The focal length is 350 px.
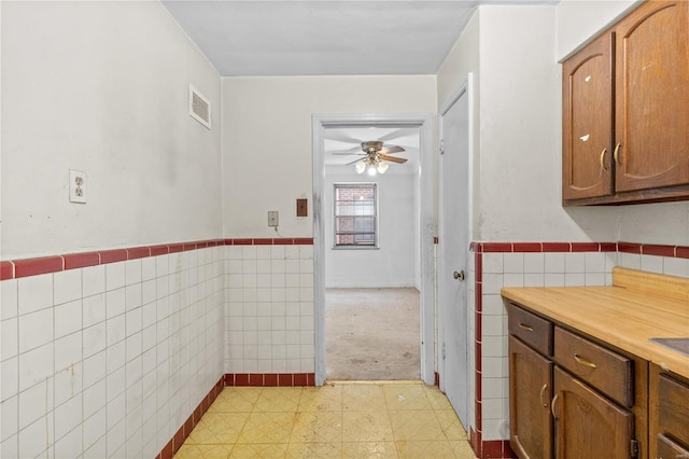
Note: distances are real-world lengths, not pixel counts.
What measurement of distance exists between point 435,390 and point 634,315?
5.04 ft

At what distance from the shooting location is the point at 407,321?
14.0 feet

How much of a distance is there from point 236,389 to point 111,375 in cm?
133

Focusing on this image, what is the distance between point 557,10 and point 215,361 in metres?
2.83

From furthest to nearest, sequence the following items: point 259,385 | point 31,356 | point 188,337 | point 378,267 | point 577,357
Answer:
point 378,267
point 259,385
point 188,337
point 577,357
point 31,356

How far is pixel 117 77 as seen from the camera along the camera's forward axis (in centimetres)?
137

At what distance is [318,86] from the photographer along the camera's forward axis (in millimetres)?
2547

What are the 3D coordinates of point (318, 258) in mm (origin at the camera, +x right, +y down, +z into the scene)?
(-190, 205, 2537)

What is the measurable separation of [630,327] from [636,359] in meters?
0.14

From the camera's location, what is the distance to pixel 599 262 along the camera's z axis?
70.0 inches

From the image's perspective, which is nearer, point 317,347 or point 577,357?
point 577,357

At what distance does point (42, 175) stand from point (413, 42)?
1.92 meters

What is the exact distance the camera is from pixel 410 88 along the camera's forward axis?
2545 millimetres

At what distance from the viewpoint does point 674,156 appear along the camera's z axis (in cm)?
120

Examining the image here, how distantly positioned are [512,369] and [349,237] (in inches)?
199

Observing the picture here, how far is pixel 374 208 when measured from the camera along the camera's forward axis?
6.57 m

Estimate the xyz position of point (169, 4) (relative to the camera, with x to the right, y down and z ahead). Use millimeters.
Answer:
(-851, -1092, 1715)

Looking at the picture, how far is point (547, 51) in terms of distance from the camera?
5.74ft

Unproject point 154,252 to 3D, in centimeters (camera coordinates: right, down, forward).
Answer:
(-87, 11, 161)

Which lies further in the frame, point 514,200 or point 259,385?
point 259,385

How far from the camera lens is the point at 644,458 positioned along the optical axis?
967mm

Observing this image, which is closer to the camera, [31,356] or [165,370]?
[31,356]

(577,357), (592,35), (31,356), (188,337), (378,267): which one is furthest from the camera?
(378,267)
